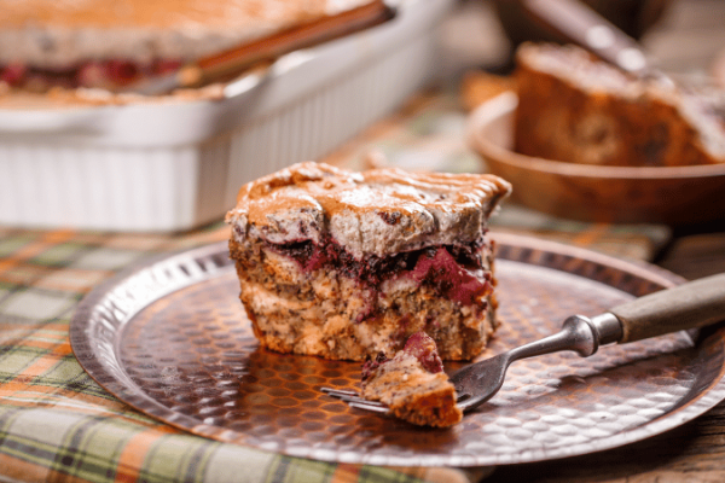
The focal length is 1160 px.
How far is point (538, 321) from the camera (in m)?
0.380
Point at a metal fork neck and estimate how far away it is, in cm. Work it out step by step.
Pixel: (575, 337)
Endpoints: (510, 355), (620, 325)
Span in the image = √((620 − 510)² + (355 − 325)²) = 114 px
True span ≈ 3.4 cm
Depth = focal length × true span ÷ span in the image = 1160 × 3.4 ÷ 114 = 34.6 cm
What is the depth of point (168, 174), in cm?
46.1
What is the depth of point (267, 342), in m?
0.361
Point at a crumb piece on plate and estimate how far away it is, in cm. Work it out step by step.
Pixel: (413, 384)
Endpoints: (376, 358), (460, 418)
Span in the image = √((460 − 376)² + (418 − 358)²) = 103 px
True span ≈ 2.8 cm
Depth = focal length × true span ÷ span in the image = 1160 × 2.8 ÷ 103 = 31.5 cm
